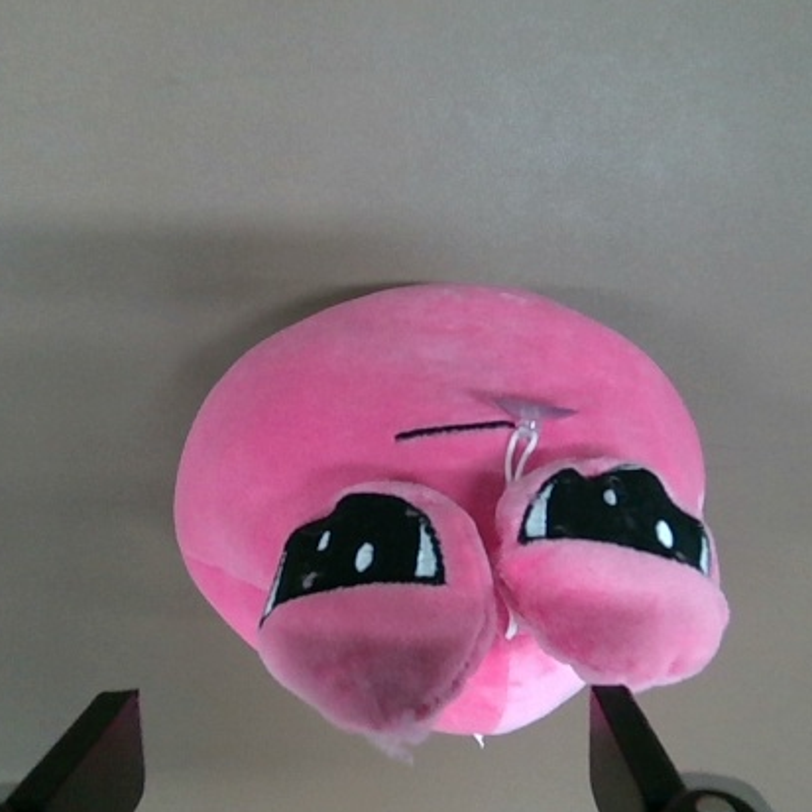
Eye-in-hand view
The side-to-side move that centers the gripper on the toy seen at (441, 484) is 18 mm to the right.
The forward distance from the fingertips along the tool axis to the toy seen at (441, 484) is 47 mm.
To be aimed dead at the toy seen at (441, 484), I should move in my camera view up.
